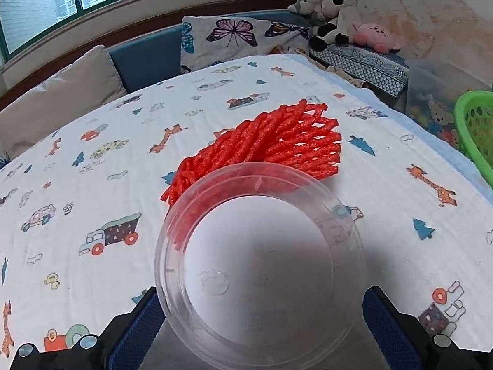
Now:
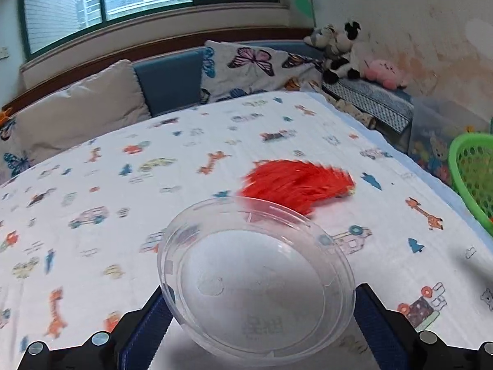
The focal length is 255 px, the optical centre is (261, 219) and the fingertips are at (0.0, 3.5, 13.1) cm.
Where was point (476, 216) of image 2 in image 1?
out of view
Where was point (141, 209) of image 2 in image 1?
[85, 203]
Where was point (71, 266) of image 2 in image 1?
[20, 275]
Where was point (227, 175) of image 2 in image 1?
[180, 151]
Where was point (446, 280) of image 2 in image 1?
[464, 276]
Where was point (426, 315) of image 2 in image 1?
[439, 330]
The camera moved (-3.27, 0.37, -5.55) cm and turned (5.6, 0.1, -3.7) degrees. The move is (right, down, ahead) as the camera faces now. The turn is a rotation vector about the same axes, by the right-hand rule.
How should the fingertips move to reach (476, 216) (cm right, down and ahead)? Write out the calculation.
Same point in image 1: out of view, so can't triangulate
Depth ~ 21.7 cm
Right of the camera ~ 24.9 cm
Down from the camera ~ -0.4 cm
Offset = (right, down, depth) - fingertips = (24.9, -0.4, 21.7) - (0.0, 3.5, 13.1) = (24.9, -3.9, 8.6) cm
Between the fingers? no
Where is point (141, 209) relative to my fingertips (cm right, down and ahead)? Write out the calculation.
Same point in image 1: (85, 203)
Lens distortion: too large to triangulate
Depth ~ 24.5 cm
Right of the camera ~ -12.6 cm
Down from the camera ~ -1.0 cm
Offset = (right, down, depth) - fingertips = (-12.6, -1.0, 24.5) - (0.0, 3.5, 13.1) = (-12.6, -4.5, 11.4) cm
Between the fingers? no
